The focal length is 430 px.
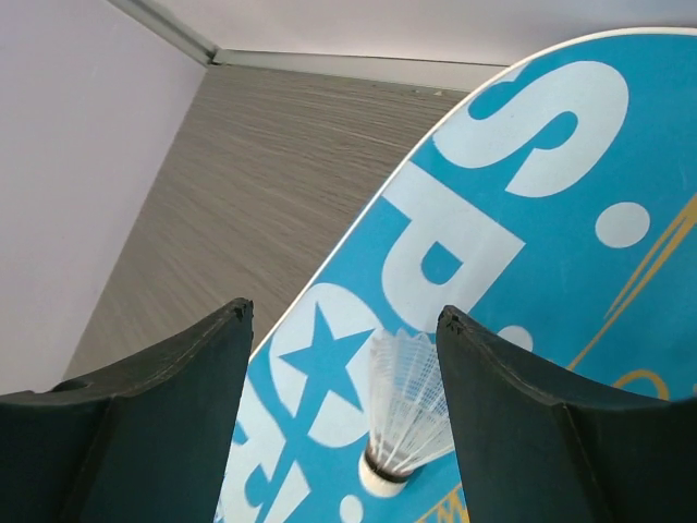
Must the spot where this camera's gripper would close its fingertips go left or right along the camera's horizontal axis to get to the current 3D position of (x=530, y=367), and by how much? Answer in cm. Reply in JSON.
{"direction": "right", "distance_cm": 4.1}

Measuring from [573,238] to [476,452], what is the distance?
131 mm

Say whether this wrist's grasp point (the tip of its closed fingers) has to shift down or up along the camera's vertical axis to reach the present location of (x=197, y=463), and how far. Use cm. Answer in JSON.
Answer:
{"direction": "down", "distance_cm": 2.9}

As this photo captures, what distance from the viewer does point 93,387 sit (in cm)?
7.4

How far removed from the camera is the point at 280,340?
0.299 metres

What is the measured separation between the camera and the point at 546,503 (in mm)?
71

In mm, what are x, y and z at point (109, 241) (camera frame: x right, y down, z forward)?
(-370, -30, 650)

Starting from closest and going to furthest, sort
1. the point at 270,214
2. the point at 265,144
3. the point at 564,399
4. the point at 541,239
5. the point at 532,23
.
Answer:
the point at 564,399, the point at 541,239, the point at 532,23, the point at 270,214, the point at 265,144

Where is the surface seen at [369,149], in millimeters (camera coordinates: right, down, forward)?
(15, -85, 325)

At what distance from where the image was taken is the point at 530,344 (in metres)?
0.196

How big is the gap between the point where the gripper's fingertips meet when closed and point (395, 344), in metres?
0.097

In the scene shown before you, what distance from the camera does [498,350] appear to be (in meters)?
0.100

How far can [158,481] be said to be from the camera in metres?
0.079

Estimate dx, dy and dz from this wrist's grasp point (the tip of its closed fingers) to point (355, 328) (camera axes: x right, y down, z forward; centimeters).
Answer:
(0.6, 2.4, 11.5)

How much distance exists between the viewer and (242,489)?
290 mm

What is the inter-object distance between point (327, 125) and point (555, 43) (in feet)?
0.620

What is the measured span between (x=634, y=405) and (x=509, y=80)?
0.218 m

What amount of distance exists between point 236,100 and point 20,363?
520 millimetres

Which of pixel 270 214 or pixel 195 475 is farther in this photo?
pixel 270 214

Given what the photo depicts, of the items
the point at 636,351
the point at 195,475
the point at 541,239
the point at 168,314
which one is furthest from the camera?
the point at 168,314

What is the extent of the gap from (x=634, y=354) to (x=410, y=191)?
0.477ft

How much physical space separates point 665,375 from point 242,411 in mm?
254

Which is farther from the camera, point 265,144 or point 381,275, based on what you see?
point 265,144

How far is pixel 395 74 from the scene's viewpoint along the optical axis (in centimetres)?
33.2

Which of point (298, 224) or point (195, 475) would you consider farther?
point (298, 224)

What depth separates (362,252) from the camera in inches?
10.81

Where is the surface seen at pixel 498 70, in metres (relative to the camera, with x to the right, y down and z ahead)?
(0.095, -0.122, 0.271)
